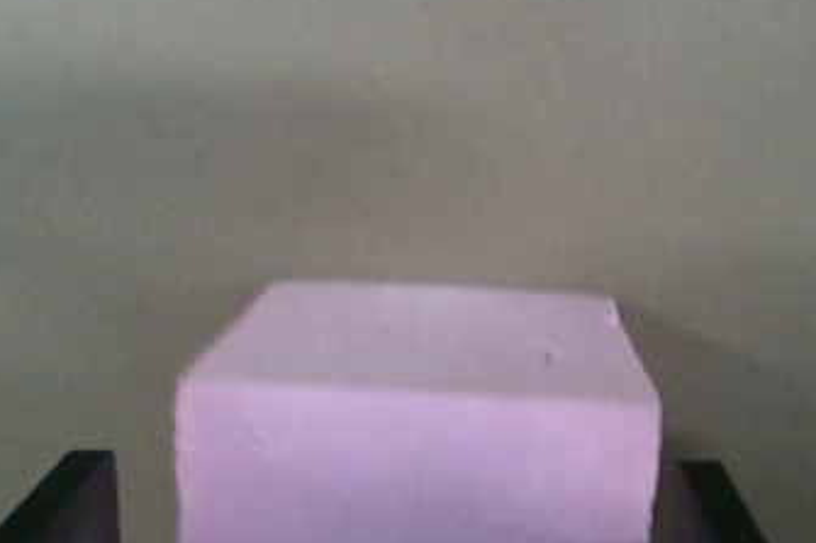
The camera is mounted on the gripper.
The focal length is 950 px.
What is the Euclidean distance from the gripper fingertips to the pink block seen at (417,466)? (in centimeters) about 4.5 centimeters
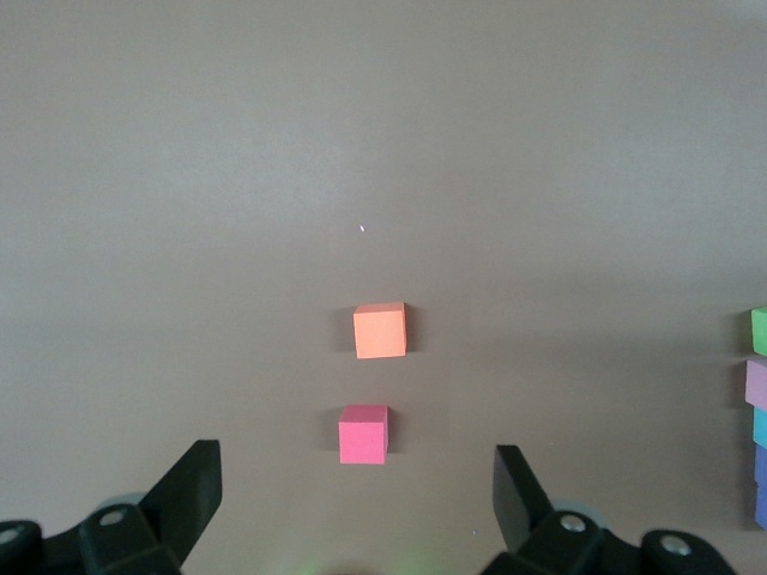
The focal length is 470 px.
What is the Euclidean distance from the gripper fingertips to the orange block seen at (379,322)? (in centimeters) about 42.8 centimeters
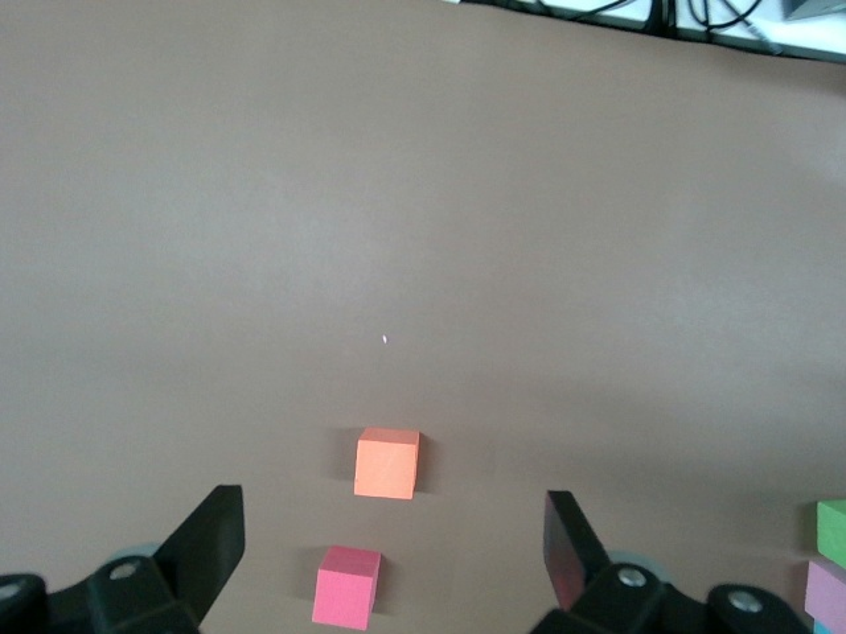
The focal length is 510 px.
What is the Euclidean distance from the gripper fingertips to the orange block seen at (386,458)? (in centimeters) about 39.0 centimeters
